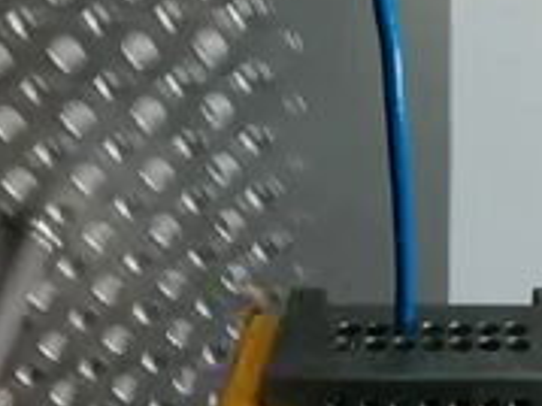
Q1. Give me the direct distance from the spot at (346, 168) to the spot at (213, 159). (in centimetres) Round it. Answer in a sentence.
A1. Measured in 3D, the distance from the spot at (346, 168) to the spot at (213, 159) is 4 centimeters.

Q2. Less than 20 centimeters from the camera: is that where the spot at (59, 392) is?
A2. No.

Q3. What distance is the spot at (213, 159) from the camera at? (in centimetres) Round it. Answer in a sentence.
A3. The camera's distance to the spot at (213, 159) comes out to 29 centimeters.

